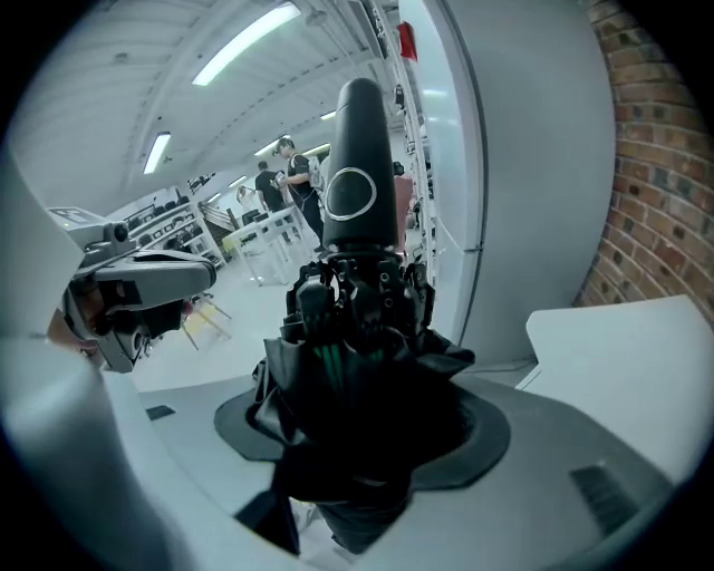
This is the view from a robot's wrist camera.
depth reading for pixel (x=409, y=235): 2.32 meters
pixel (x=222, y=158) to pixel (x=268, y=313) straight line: 4.57 meters
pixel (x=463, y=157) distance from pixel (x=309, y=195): 1.96 meters
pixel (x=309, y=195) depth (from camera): 1.88 meters
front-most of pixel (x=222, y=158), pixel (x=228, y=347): Pixel (x=228, y=347)
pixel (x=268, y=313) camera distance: 1.57 meters
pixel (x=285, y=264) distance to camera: 2.52 meters
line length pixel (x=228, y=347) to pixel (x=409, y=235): 2.57 meters
